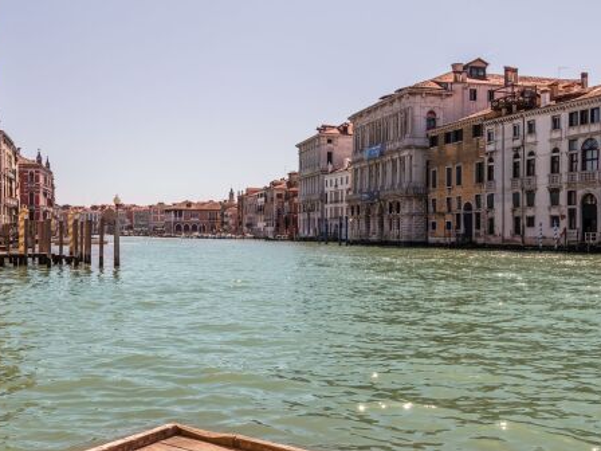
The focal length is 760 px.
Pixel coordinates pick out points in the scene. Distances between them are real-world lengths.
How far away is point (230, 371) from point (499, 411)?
10.3 feet

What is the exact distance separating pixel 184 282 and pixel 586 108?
30.2 m

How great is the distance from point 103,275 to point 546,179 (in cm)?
3084

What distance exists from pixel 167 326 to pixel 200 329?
707 millimetres

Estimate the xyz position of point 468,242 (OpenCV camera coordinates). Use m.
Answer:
(12.39, 1.23, 56.00)

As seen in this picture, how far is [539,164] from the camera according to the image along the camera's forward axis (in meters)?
48.2

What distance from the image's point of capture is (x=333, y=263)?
36.1m

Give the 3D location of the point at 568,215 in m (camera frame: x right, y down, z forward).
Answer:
(16.11, -0.61, 45.92)

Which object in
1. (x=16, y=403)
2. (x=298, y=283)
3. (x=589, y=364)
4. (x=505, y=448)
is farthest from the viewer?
(x=298, y=283)

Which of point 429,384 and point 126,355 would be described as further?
point 126,355

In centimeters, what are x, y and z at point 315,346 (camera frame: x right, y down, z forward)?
(21, 167, 1043)

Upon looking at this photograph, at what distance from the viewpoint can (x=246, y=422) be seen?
6437mm

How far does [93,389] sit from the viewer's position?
7.58 m

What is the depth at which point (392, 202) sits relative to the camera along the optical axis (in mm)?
68881

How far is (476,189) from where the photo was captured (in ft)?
181

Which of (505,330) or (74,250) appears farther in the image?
(74,250)

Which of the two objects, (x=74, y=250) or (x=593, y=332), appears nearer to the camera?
(x=593, y=332)

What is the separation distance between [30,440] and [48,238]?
1027 inches

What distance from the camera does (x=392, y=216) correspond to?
6888 cm

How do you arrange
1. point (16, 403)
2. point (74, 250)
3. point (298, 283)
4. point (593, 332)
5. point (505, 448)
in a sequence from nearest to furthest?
point (505, 448) < point (16, 403) < point (593, 332) < point (298, 283) < point (74, 250)

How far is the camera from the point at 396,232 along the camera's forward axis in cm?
6801

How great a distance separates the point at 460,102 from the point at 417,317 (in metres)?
52.4

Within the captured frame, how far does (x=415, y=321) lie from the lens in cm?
1319
